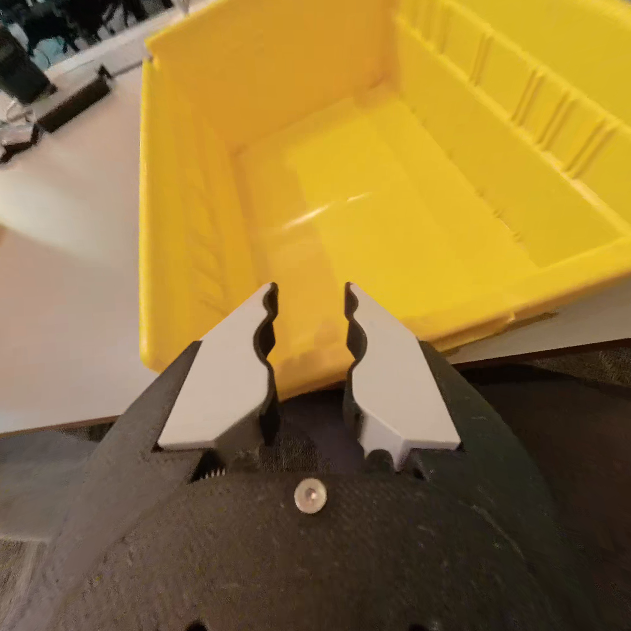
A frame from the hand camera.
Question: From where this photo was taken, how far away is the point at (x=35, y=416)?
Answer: approximately 9.2 in

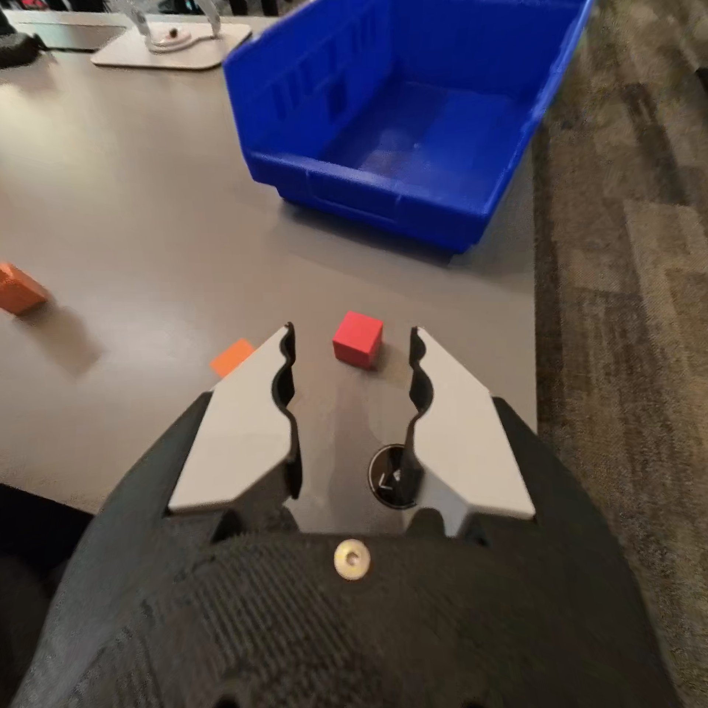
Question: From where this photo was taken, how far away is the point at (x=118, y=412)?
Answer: approximately 7.9 in

